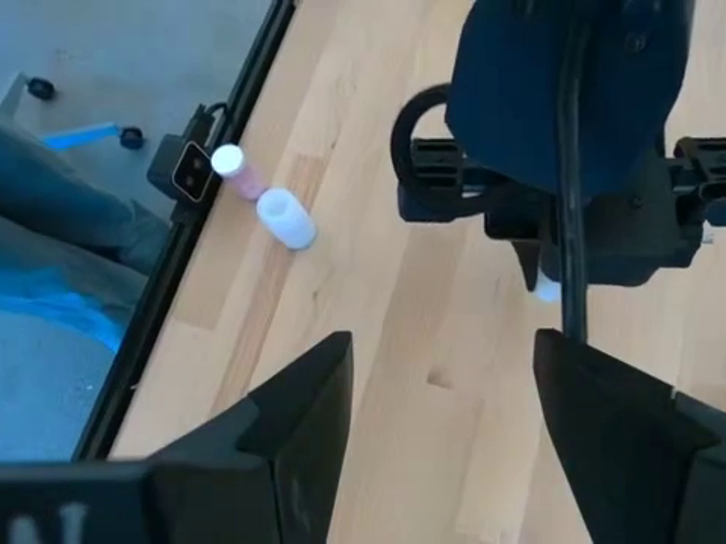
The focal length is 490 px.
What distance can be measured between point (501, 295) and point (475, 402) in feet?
0.295

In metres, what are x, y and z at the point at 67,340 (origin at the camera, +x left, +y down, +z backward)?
(0.792, 0.186, -1.391)

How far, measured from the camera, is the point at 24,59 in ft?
5.632

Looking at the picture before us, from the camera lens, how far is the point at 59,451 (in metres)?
1.306

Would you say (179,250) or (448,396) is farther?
(179,250)

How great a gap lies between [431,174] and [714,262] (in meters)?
0.291

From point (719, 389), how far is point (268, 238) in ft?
1.282

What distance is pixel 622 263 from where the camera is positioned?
0.606 ft

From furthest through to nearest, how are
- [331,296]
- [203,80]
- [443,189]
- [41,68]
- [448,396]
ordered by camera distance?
[41,68] → [203,80] → [331,296] → [448,396] → [443,189]

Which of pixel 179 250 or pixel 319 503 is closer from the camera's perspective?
pixel 319 503

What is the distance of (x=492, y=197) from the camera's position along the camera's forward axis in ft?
0.797

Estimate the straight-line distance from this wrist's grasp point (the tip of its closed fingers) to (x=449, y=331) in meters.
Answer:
0.301

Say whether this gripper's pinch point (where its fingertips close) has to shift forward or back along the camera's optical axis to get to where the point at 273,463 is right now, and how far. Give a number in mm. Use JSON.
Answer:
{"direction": "back", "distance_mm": 50}

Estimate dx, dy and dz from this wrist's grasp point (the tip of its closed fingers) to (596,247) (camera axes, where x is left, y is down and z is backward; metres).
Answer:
(-0.068, -0.028, -0.071)

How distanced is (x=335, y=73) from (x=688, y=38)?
42.6 centimetres

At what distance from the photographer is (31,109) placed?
1.647 meters

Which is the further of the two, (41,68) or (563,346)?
(41,68)

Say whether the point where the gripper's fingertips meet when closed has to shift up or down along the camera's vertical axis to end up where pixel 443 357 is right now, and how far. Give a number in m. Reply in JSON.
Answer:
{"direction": "down", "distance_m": 0.051}

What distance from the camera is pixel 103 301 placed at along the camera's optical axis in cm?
112.2

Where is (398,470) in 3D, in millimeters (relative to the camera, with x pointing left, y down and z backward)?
(-28, 153, -378)

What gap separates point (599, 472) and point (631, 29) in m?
0.101

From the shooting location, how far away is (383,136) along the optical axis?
18.37 inches

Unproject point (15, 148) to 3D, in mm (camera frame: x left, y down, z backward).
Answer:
(590, -210, -887)

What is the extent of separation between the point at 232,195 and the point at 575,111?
39.4 centimetres

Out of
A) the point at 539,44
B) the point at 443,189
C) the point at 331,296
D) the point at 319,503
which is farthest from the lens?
the point at 331,296

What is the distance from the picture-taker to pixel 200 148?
45.1cm

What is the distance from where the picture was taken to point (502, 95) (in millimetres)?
137
